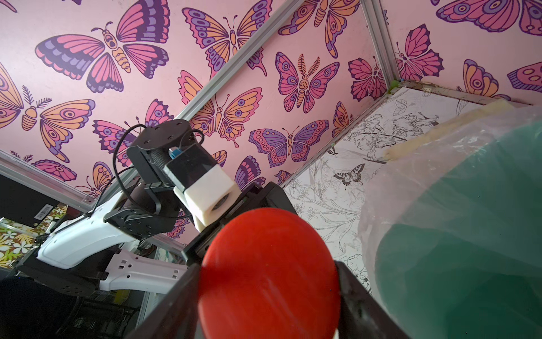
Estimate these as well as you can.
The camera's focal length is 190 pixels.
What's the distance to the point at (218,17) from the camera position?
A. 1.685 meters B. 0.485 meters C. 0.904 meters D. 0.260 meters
B

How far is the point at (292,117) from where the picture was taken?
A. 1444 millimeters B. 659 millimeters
B

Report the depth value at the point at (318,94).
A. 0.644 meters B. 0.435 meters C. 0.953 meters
A

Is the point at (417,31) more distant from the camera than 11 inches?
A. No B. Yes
B

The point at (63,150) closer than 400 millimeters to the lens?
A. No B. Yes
A

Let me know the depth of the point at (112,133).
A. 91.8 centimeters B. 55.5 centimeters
B

